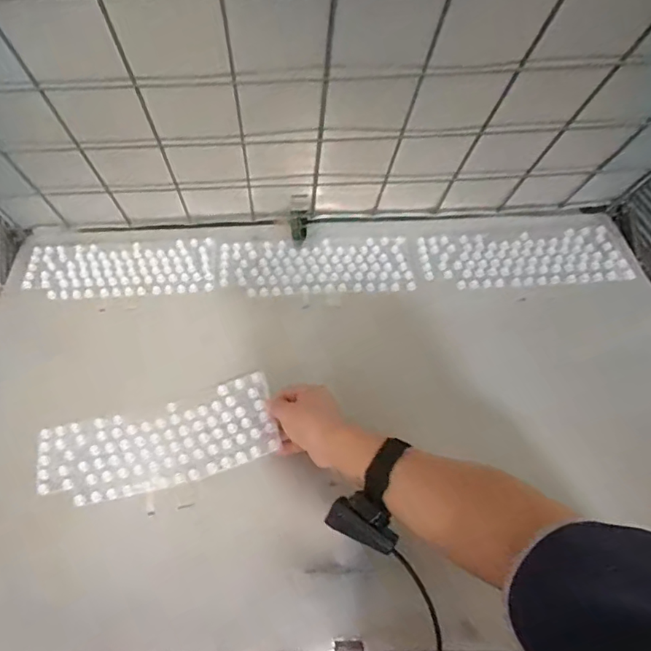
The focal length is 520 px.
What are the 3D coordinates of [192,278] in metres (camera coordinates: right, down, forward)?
(-0.208, -0.069, 0.791)

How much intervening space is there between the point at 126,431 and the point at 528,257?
62.5cm

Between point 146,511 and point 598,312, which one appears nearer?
point 146,511

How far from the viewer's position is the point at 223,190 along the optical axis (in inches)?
30.82

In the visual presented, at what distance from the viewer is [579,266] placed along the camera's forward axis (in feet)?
2.646

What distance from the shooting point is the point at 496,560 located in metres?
0.418

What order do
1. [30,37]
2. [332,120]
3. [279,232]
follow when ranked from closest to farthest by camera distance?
[30,37] < [332,120] < [279,232]

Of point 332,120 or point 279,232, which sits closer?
point 332,120

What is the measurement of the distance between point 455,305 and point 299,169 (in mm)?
294

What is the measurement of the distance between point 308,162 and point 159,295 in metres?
0.289

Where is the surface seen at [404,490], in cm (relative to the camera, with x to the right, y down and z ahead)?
(7.0, 15.1, 47.0)

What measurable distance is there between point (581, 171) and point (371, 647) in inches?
26.53

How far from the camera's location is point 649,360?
0.692 metres

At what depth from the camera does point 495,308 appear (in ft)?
2.545

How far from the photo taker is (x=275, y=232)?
0.846m

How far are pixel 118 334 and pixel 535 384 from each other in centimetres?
57.8

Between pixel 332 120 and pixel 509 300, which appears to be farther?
pixel 509 300

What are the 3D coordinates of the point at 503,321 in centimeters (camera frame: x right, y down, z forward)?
(24.4, 0.0, 76.1)

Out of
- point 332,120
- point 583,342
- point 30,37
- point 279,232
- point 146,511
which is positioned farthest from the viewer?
point 279,232

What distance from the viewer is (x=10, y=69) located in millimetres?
499

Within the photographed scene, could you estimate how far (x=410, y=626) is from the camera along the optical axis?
498 millimetres

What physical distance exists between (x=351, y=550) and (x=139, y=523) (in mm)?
239

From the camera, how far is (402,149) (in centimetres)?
68.7
